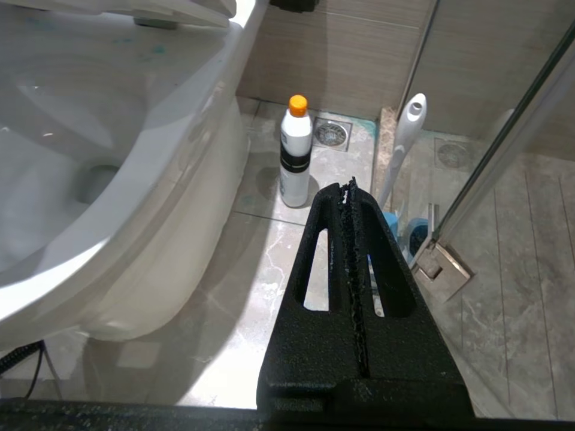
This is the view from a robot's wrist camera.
What is the distance between the camera and the floor drain at 333,134? Reply in plain English.
=> It's roughly 95.9 cm from the lens.
How far back from the lens is the bowl at 160,197? Reply in plain English.
=> Depth: 43.0 cm.
i need the depth for the cleaner at 296,156
Reply in plain English.
=> It's 71.2 cm away.
In this picture, how far from the camera is the point at 450,269? Reply in plain English.
=> Around 44.2 cm.
Between the metal hinge at 441,272 and the point at 215,239, what's closest to the camera? Reply in plain English.
=> The metal hinge at 441,272 is closer.
If you stretched a string from the toilet brush at 407,134 straight to the metal hinge at 441,272, how long would it be? Reply in plain English.
=> Best guess: 17.0 cm.
